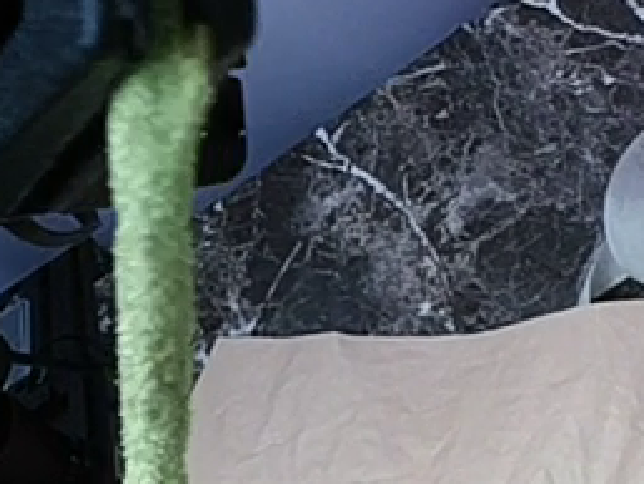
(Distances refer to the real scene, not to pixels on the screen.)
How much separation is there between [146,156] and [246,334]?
412mm

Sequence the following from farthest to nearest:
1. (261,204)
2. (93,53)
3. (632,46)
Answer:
(261,204)
(632,46)
(93,53)

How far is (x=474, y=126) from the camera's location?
49.3 centimetres

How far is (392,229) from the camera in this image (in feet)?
1.562

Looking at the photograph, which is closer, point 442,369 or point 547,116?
point 442,369

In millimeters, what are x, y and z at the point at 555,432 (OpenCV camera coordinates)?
(96, 79, 341)

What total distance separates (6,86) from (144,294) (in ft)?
0.087

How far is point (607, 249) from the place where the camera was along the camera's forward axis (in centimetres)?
37.3

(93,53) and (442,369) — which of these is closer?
(93,53)

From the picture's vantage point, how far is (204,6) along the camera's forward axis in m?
0.073

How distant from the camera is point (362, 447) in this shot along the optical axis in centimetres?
39.3

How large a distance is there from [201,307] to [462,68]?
218 millimetres

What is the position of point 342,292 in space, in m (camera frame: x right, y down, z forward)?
(0.011, 0.027, 0.467)

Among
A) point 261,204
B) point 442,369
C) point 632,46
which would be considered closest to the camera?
point 442,369

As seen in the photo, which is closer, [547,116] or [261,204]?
[547,116]

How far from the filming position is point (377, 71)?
0.619 m

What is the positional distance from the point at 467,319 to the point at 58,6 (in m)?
0.357

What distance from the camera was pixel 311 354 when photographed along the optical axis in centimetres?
44.5

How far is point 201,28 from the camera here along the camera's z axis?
0.074 metres

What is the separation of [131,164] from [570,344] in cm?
30.8

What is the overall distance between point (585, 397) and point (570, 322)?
0.036 metres

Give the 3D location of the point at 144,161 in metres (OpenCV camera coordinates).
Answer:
(-0.016, -0.007, 0.078)

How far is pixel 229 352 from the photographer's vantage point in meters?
0.480
